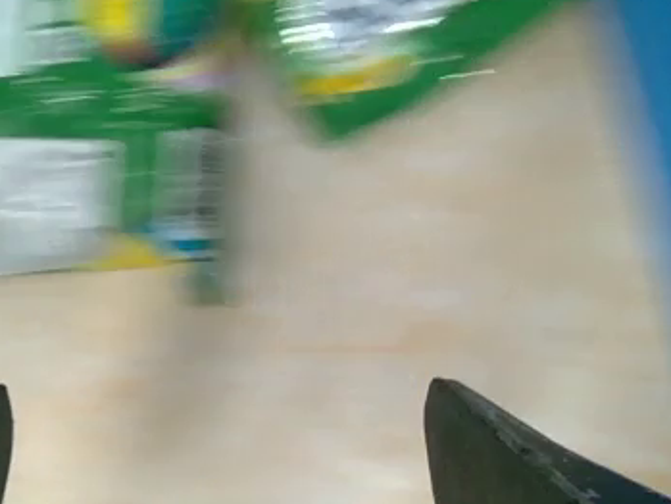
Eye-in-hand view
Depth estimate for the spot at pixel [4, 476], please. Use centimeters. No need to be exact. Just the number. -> 14
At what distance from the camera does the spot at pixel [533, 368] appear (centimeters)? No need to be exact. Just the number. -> 33
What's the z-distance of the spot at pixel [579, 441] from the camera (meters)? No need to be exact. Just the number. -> 0.33
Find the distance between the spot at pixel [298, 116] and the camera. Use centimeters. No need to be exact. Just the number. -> 32
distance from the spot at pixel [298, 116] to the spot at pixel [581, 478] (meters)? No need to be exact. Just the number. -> 0.24
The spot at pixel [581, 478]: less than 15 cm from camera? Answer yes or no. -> Yes
